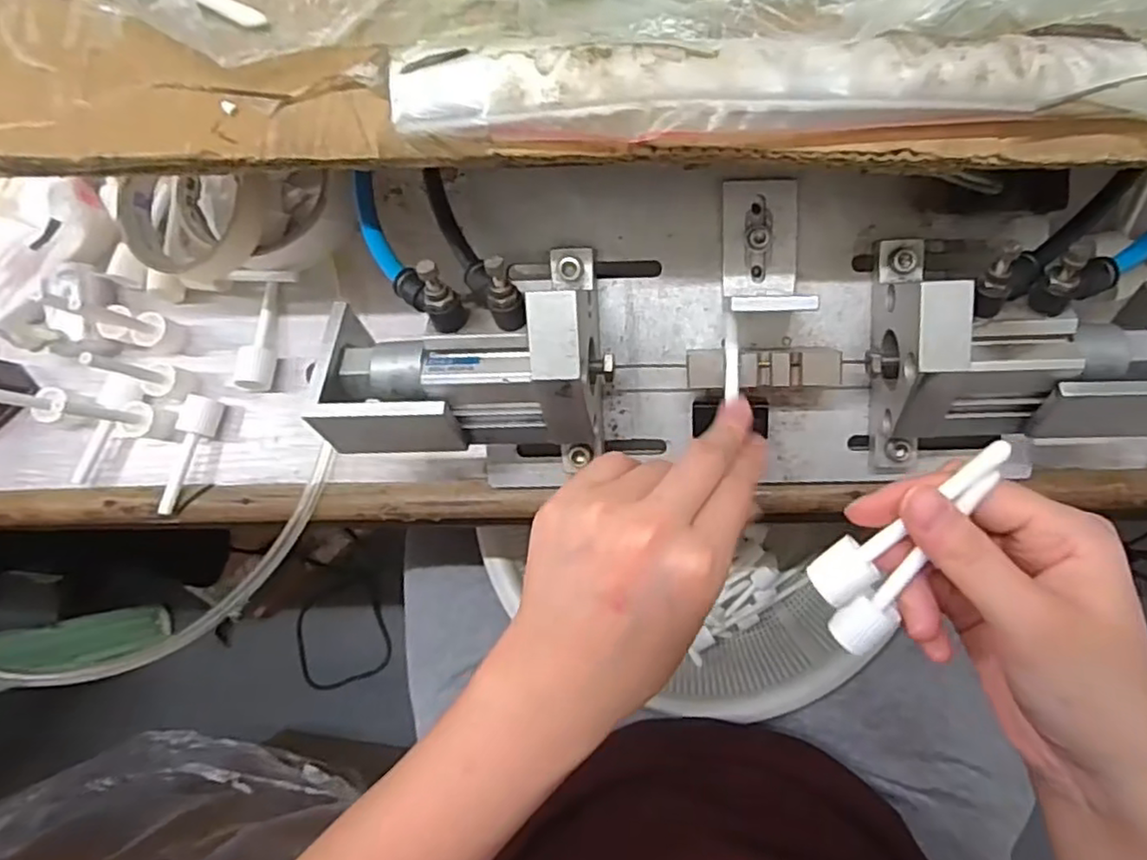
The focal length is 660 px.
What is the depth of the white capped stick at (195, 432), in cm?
35.9
